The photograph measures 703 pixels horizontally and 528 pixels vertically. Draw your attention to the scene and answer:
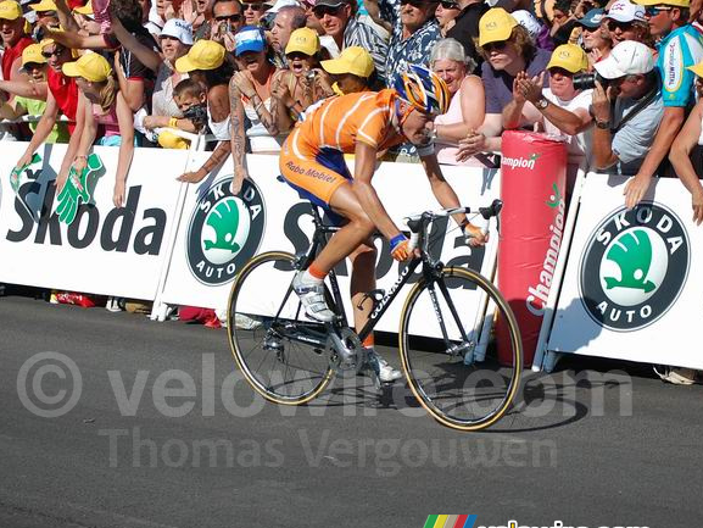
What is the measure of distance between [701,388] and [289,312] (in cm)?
274

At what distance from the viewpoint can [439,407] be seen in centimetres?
1497

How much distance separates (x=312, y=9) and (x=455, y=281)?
311 inches

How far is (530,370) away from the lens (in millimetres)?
17606

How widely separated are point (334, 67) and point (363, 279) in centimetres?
221

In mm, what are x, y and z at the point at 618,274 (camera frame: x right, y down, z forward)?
(1799, 74, 17079)

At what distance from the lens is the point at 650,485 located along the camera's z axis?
12420 mm

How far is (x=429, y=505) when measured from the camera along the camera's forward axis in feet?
38.6

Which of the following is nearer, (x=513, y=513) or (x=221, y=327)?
(x=513, y=513)

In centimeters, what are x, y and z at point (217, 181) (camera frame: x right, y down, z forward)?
(-112, -69, 2121)

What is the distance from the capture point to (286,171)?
1568 centimetres

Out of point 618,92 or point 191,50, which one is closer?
point 618,92

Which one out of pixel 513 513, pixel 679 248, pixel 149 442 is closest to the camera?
pixel 513 513

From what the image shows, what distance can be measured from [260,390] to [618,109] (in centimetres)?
340

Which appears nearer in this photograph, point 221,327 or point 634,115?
point 634,115

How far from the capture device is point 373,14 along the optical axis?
22596mm

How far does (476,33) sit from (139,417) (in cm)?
645

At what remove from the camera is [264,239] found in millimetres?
20416

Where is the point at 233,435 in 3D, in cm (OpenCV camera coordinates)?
(-66, 97, 1422)

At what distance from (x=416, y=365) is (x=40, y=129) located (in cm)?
833

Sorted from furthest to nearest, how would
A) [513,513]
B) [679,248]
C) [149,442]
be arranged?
[679,248]
[149,442]
[513,513]

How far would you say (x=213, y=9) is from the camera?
24.1 meters

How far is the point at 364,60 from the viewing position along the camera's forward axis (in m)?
17.5
